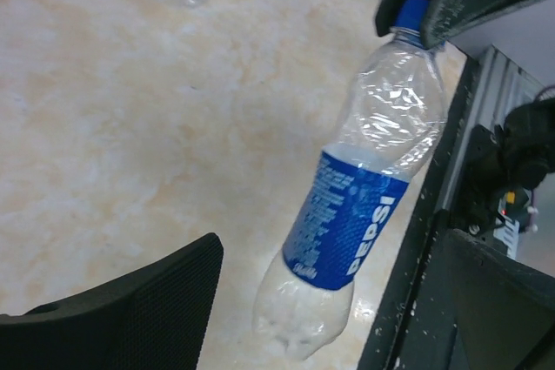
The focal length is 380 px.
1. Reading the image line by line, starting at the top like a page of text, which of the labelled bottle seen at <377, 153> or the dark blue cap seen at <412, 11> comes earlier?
the dark blue cap
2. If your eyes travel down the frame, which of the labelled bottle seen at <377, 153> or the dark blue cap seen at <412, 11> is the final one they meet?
the labelled bottle
